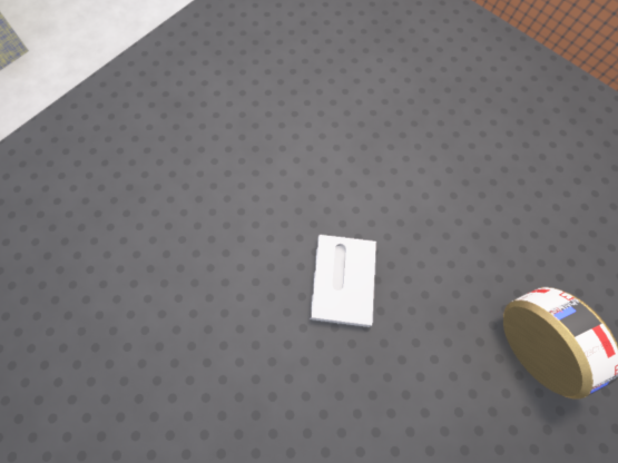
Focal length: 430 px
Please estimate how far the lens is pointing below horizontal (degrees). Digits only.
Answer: 70
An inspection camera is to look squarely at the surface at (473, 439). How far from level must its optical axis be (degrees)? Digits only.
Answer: 90
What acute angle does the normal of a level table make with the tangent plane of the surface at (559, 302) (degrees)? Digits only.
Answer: 46
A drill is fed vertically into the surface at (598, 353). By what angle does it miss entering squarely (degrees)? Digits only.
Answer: 17
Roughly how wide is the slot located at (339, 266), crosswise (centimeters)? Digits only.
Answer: 1.1
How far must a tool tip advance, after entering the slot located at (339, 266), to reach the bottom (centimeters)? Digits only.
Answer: 0.8
